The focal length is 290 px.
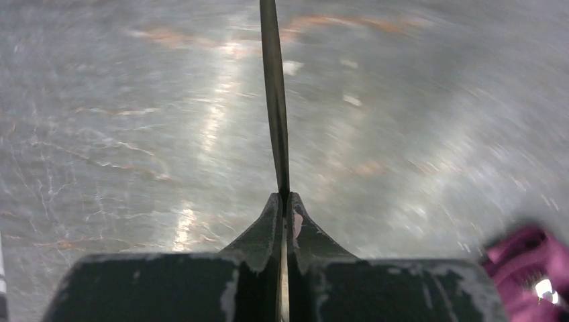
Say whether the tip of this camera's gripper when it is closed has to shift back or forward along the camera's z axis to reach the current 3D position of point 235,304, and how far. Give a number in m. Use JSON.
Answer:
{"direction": "back", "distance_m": 0.116}

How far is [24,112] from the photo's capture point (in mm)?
199

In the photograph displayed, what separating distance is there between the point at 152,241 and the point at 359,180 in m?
0.19

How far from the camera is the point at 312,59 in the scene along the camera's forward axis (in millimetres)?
187

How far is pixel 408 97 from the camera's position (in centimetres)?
20.0

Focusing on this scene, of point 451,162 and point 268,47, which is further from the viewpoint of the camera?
point 451,162

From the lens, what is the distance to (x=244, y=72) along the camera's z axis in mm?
190

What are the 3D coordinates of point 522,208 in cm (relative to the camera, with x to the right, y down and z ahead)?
(20.1, 4.0, 24.8)

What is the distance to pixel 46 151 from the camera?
0.21 m

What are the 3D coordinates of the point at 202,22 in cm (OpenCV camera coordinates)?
(-5.2, -8.5, 17.6)

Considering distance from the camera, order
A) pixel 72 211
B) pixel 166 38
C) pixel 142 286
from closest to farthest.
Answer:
pixel 142 286 → pixel 166 38 → pixel 72 211

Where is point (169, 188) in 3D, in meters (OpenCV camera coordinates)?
(-0.095, 0.021, 0.231)

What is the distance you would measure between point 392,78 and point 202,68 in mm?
126

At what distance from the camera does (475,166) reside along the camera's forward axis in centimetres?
22.7

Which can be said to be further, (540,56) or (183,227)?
(183,227)

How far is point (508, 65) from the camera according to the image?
0.627 feet

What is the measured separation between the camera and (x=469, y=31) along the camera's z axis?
181 millimetres

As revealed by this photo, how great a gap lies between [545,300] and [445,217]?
155 millimetres

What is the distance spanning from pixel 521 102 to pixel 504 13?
6.5cm

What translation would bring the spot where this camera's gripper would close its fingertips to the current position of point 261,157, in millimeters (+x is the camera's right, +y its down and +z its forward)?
(-19, -22, 71)

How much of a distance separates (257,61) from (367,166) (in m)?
0.11

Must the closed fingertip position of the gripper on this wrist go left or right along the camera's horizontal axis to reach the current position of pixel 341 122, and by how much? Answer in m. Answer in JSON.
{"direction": "right", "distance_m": 0.039}

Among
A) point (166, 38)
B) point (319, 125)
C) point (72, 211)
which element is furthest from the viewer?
point (72, 211)

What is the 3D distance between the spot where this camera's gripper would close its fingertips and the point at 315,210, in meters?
0.10

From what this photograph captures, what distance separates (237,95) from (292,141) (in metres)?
0.05

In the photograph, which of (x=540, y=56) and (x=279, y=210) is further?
(x=540, y=56)

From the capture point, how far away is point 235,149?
0.709 feet
